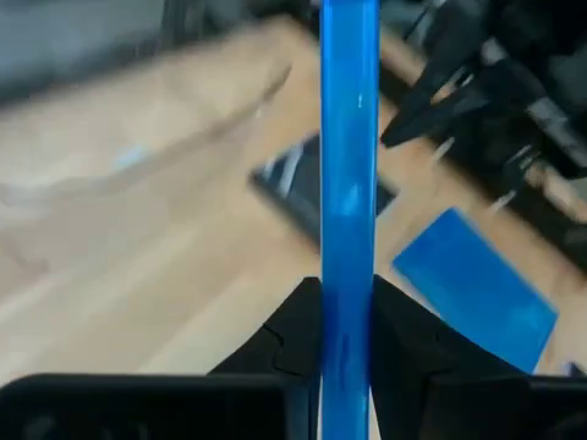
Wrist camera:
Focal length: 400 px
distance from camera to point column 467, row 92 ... 22.3 cm
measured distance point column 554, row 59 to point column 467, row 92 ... 4.4 cm
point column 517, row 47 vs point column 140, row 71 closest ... point column 517, row 47
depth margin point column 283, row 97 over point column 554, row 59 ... 30.3 cm
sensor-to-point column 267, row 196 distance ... 40.5 cm
